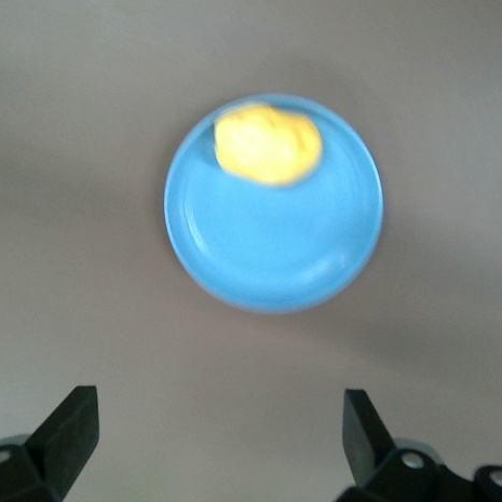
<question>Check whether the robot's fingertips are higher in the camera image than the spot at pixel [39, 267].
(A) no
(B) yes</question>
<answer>A</answer>
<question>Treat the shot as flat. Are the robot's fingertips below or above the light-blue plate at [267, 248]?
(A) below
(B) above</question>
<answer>A</answer>
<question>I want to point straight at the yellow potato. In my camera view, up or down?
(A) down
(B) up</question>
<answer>B</answer>
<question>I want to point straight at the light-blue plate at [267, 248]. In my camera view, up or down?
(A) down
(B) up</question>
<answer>B</answer>
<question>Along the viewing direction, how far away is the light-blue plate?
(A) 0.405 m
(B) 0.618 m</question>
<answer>A</answer>
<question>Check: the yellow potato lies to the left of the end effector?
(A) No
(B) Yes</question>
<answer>A</answer>
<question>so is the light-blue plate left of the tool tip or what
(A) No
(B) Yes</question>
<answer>A</answer>
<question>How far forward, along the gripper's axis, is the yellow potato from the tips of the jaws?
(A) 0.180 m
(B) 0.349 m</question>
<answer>A</answer>
